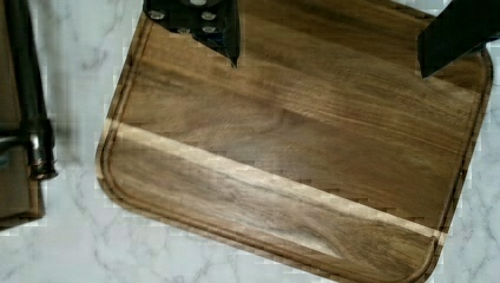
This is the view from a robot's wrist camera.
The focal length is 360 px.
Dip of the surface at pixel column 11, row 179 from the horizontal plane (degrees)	90°
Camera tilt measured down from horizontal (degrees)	89°
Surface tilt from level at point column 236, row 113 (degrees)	2°
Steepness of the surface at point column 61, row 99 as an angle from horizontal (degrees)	0°
